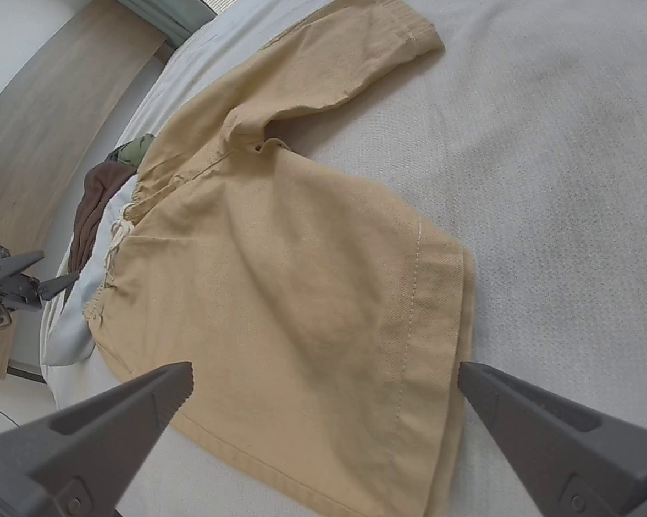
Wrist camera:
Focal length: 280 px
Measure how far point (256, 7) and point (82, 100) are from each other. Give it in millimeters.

748 mm.

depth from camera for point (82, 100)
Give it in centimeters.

74.8 cm.

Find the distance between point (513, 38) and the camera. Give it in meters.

0.137 m.

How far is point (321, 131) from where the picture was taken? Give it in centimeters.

22.0 cm.

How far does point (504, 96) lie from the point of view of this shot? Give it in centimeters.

13.4 cm.

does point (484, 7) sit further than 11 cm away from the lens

Yes.

